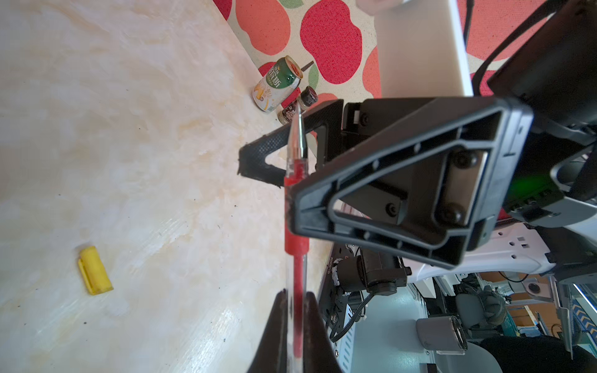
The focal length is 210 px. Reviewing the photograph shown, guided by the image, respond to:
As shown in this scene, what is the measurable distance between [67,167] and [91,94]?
9.3cm

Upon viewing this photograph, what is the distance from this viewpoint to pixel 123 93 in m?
0.274

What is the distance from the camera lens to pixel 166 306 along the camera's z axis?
22.1 cm

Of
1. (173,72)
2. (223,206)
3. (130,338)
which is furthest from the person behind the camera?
(173,72)

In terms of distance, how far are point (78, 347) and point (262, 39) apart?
0.670 metres

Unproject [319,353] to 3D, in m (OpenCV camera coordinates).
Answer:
(0.008, 0.047, 0.062)

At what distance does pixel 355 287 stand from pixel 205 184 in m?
0.341

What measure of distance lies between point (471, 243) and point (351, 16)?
57.6 cm

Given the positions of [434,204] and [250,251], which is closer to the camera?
[434,204]

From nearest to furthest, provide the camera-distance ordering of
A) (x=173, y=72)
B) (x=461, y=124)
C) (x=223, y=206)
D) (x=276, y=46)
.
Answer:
1. (x=461, y=124)
2. (x=223, y=206)
3. (x=173, y=72)
4. (x=276, y=46)

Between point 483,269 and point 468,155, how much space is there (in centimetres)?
37.4

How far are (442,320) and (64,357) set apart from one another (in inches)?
33.03

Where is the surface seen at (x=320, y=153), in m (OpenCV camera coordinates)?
(0.018, -0.019, 0.146)

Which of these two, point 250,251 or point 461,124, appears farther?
point 250,251

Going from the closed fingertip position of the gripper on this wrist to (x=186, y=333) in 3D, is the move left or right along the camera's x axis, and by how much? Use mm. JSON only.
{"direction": "left", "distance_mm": 115}

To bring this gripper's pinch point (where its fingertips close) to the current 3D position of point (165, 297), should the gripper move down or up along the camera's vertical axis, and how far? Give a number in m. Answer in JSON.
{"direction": "down", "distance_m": 0.064}

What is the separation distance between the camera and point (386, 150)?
0.069 m

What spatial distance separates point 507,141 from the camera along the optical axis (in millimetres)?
72

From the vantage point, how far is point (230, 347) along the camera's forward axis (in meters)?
0.252

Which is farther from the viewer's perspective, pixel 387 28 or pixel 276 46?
pixel 276 46

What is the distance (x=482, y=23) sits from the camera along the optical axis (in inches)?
16.95

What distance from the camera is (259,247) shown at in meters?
0.340

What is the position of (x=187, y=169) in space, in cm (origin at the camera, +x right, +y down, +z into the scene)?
(-15.3, -1.6, 30.0)

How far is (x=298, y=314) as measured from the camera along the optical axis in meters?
0.087

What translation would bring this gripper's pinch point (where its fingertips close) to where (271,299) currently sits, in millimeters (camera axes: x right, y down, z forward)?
(-34, 117, 226)

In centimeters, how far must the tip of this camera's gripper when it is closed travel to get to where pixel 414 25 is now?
13.7

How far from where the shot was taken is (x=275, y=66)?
0.443 metres
